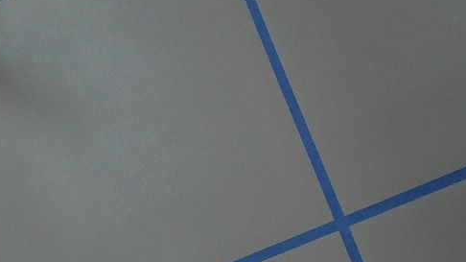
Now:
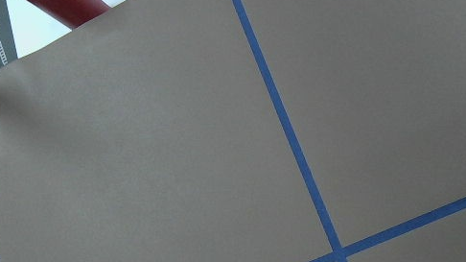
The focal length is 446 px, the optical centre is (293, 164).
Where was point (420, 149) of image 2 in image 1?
[433, 106]
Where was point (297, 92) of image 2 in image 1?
[295, 43]
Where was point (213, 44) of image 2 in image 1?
out of view
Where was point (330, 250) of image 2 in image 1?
[331, 219]
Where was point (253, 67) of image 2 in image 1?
[245, 15]
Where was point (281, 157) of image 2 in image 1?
[277, 116]
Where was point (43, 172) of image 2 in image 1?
[13, 133]
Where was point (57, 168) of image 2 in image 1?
[28, 129]
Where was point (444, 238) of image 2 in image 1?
[458, 205]
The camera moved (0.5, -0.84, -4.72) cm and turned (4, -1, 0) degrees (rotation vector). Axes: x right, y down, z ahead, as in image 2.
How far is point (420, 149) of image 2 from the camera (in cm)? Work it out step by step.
Match in image 1: (433, 106)
Lens distortion: small
With the camera's turn undone = (433, 106) rotated by (-4, 1, 0) degrees = (441, 137)
Disparity in x = 441 − 420 = 21 px
Pixels from centre = 441 − 293 = 148 px
Depth = (focal length × move right − pixels from centre × move ahead) ÷ disparity = (446 × 0.5 − 148 × (-4.72)) ÷ 21 = (223 − (-698.56)) ÷ 21 = 921.56 ÷ 21 = 43.9 cm
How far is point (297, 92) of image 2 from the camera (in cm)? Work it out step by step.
Match in image 1: (295, 43)
Lens distortion: small
With the camera's turn undone = (295, 43) rotated by (-4, 1, 0) degrees = (303, 76)
Disparity in y = 76 − 92 = -16 px
Pixels from centre = 76 − 164 = -88 px
Depth = (focal length × move down − pixels from centre × move ahead) ÷ disparity = (446 × (-0.84) − (-88) × (-4.72)) ÷ (-16) = (-374.64 − 415.36) ÷ (-16) = -790 ÷ (-16) = 49.4 cm
